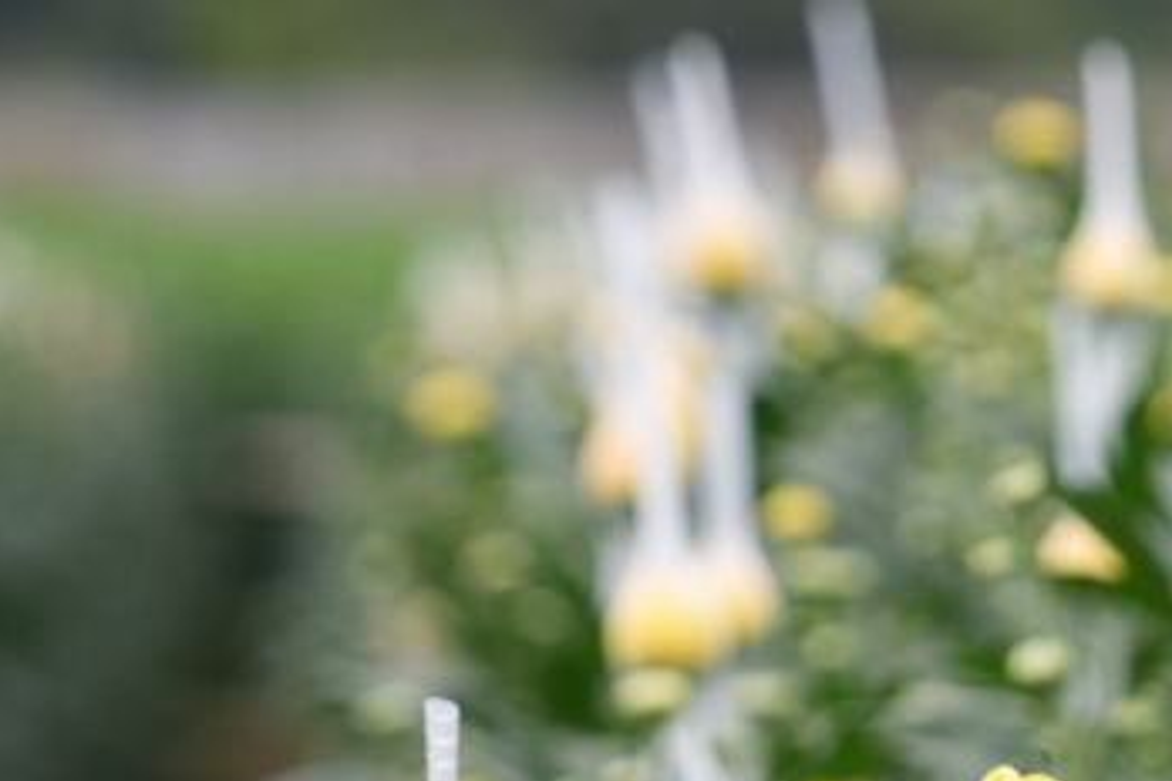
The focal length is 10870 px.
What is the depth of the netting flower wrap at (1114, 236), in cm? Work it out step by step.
Edges: (1126, 53), (1075, 486)
Real size: about 15.7 cm
Size in pixels = sqrt((1126 - 1075)^2 + (486 - 53)^2) = 436 px
Depth = focal length * real size / size in pixels = 10870 * 15.7 / 436 = 391.4 cm
